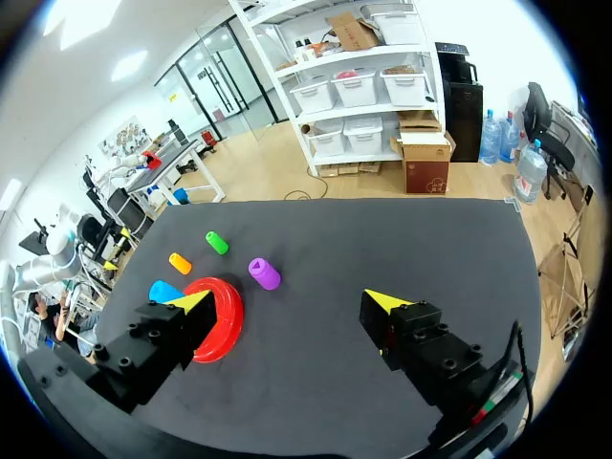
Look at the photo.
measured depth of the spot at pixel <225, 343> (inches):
10.4
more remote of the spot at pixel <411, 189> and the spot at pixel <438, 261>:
spot at pixel <411, 189>
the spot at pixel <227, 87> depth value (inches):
129.6
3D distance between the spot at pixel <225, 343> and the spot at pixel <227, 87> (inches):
174.5
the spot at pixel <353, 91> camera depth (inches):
44.5
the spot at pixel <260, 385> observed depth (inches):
8.6
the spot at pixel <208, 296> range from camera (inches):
3.9
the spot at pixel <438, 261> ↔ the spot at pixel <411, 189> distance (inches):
47.4
